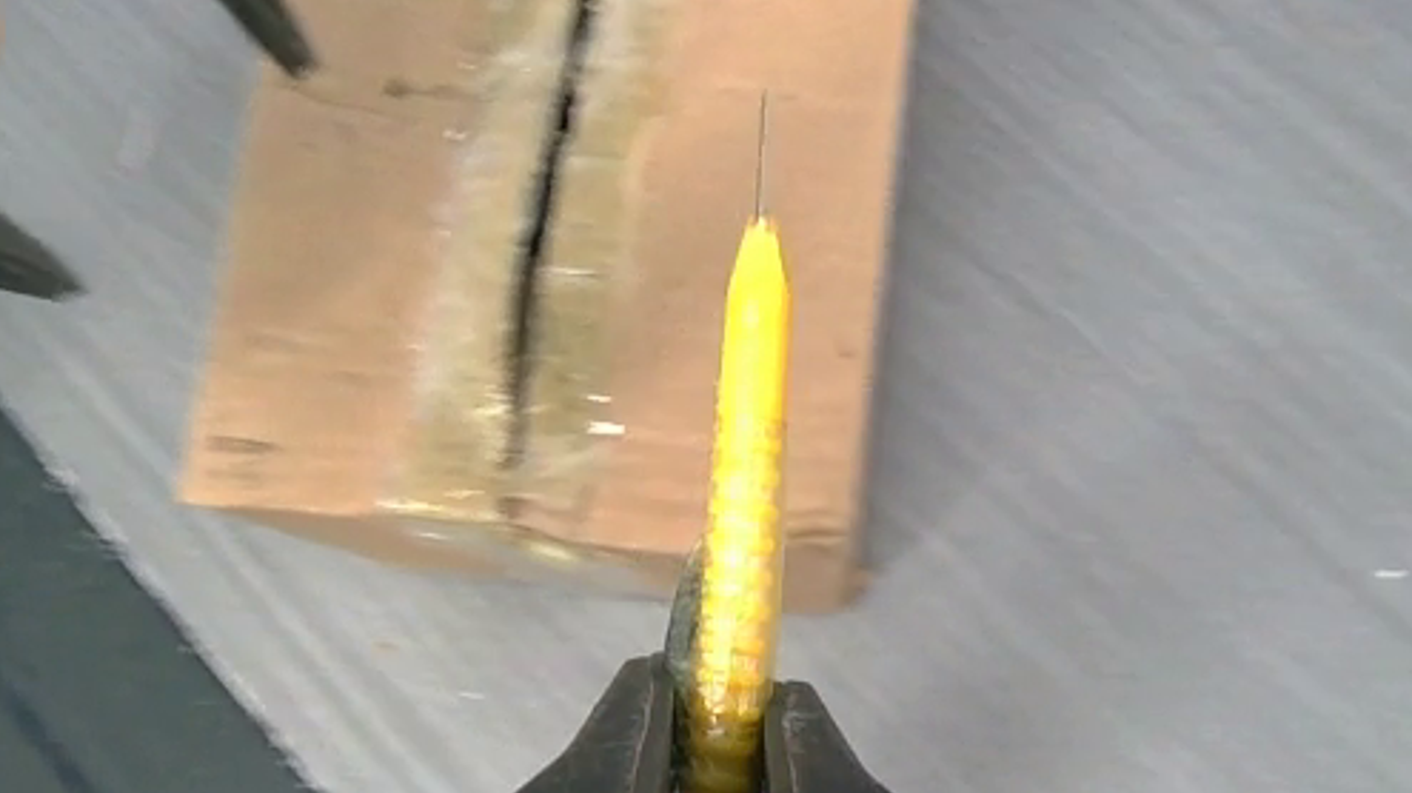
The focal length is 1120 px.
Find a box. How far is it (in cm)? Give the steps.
Position in the image: (486, 218)
Opposite edges: (241, 187), (886, 249)
Apparent span = √((886 - 241)² + (249 - 187)²) = 648 px
Physical span ≈ 16.2 cm
Distance = focal length · physical span / apparent span = 1120 · 16.2 / 648 = 28.0 cm
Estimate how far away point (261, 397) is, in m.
0.271
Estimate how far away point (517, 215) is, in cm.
26.9
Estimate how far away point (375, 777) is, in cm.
36.2
